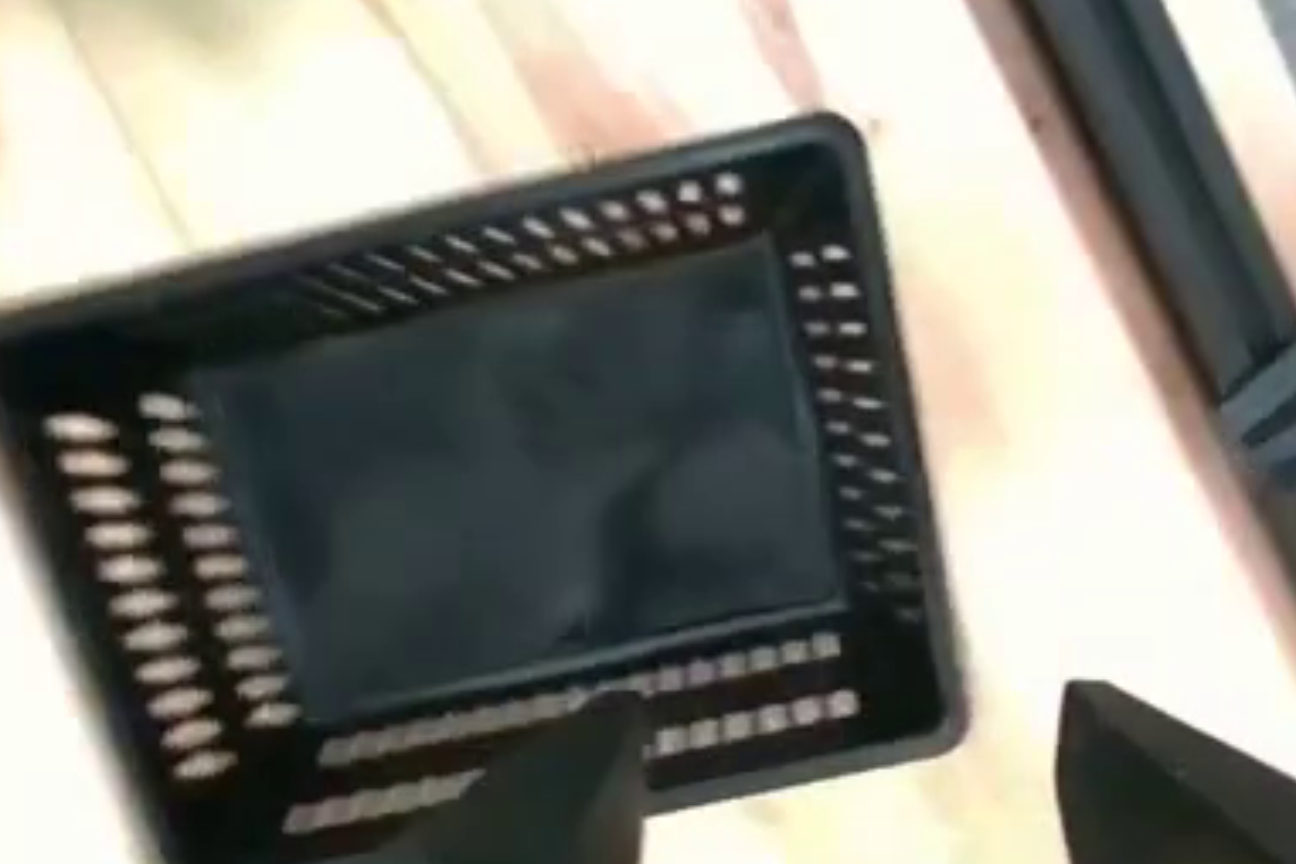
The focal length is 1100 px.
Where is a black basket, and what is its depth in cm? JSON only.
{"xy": [290, 474], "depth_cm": 24.8}
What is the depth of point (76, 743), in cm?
26.7
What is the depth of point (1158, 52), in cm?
22.7
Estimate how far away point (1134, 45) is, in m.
0.229
